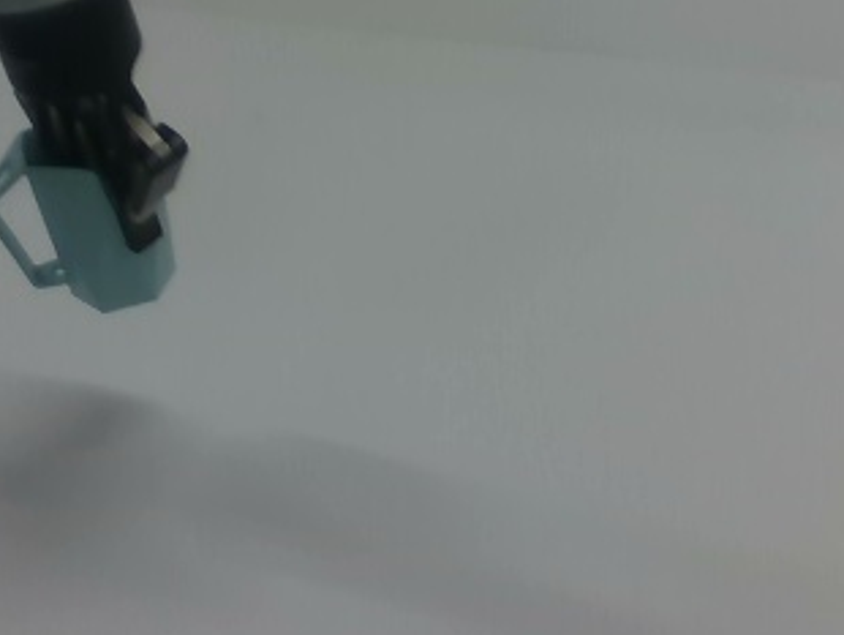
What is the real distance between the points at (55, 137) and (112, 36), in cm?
11.4
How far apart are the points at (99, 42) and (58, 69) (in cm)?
2.5
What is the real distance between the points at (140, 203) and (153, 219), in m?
0.037
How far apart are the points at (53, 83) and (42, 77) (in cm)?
0.6
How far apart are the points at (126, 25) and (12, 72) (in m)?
0.063
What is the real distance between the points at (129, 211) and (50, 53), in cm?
12.9
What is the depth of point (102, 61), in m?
0.838
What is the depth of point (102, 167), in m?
0.889
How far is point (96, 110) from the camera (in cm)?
86.4
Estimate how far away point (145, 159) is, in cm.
84.9
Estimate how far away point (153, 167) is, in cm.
85.3
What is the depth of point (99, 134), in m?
0.877
